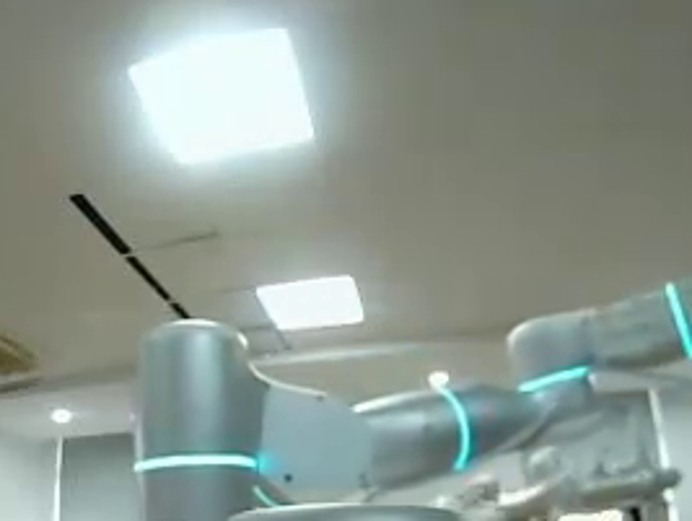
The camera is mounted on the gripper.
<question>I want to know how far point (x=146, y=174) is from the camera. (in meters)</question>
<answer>2.437 m</answer>
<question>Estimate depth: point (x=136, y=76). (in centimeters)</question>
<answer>185.9 cm</answer>
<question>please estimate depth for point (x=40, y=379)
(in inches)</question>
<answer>169.4 in</answer>
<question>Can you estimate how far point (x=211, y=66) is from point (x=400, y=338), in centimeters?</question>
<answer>282.5 cm</answer>
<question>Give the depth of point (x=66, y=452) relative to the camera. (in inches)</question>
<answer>200.0 in</answer>
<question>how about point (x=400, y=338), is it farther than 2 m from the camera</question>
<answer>yep</answer>
